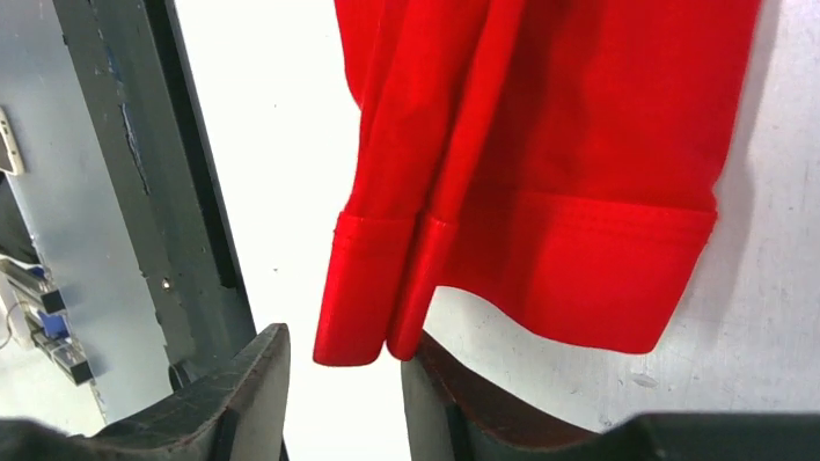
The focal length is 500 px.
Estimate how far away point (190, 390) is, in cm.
9.5
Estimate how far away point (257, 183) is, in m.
0.250
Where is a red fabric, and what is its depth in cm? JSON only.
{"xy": [547, 104], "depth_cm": 11.9}
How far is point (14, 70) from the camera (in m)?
0.486
